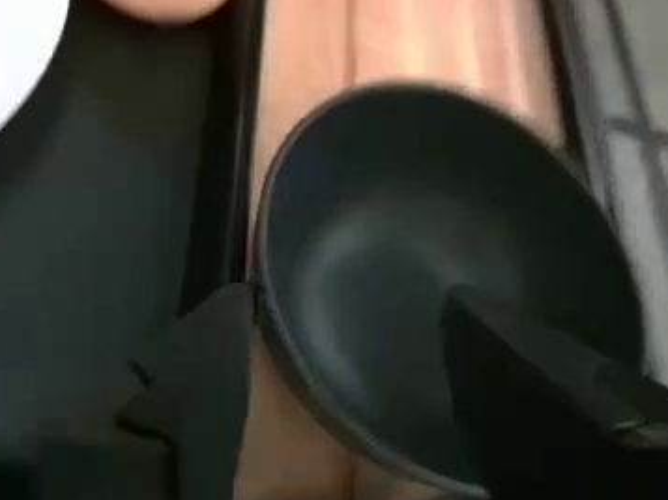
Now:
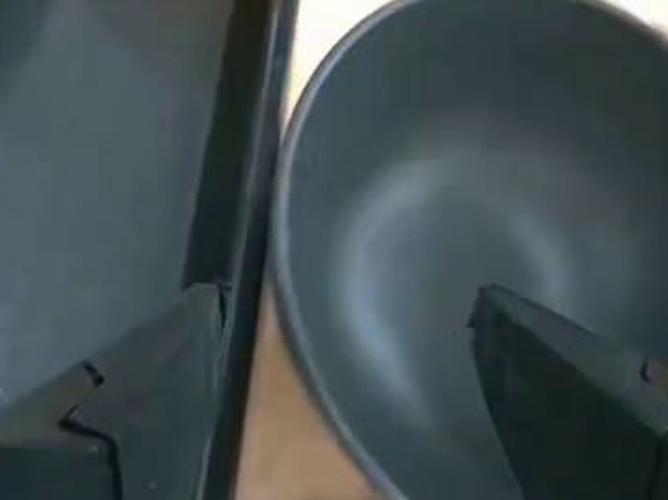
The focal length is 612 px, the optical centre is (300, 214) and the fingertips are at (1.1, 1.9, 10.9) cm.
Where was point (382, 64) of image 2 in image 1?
[327, 143]
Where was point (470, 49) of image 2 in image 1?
[391, 133]
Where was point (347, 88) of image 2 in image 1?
[302, 163]
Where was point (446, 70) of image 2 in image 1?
[374, 148]
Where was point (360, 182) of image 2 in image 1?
[312, 232]
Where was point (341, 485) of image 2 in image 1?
[309, 466]
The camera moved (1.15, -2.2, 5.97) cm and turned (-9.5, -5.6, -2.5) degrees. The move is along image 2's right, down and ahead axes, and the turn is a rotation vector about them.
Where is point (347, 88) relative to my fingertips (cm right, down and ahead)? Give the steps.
Same point in image 1: (302, 163)
Lens distortion: small
With the camera's turn undone = (302, 163) rotated by (9.5, 5.6, 2.5) degrees = (368, 59)
Disparity in y = 59 - 88 = -29 px
Pixels from centre = 59 - 214 = -155 px
Depth = (focal length * move down - pixels from centre * move ahead) / disparity = (612 * (-2.2) - (-155) * 5.97) / (-29) = (-1346.4 - (-925.35)) / (-29) = -421.05 / (-29) = 14.5 cm
Right of the camera = (x - centre x) * depth / focal length = (347 - 300) * 14.5 / 612 = 1.1 cm
Down from the camera = (y - centre y) * depth / focal length = (88 - 214) * 14.5 / 612 = -3.0 cm
Offset = (right, down, depth) - fingertips = (1.1, -3.0, 14.5) - (1.1, 1.9, 10.9) = (0.0, -4.9, 3.6) cm
Would the fingertips close on that exact spot? no
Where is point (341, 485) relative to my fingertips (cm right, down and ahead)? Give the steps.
Same point in image 1: (309, 466)
Lens distortion: small
With the camera's turn undone = (309, 466) rotated by (9.5, 5.6, 2.5) degrees = (359, 356)
Disparity in y = 356 - 485 = -129 px
Pixels from centre = 356 - 214 = 142 px
Depth = (focal length * move down - pixels from centre * move ahead) / disparity = (612 * (-2.2) - 142 * 5.97) / (-129) = (-1346.4 - 847.74) / (-129) = -2194.14 / (-129) = 17.0 cm
Right of the camera = (x - centre x) * depth / focal length = (341 - 300) * 17.0 / 612 = 1.1 cm
Down from the camera = (y - centre y) * depth / focal length = (485 - 214) * 17.0 / 612 = 7.5 cm
Offset = (right, down, depth) - fingertips = (1.1, 7.5, 17.0) - (1.1, 1.9, 10.9) = (0.0, 5.6, 6.1) cm
Would the fingertips close on that exact spot? no
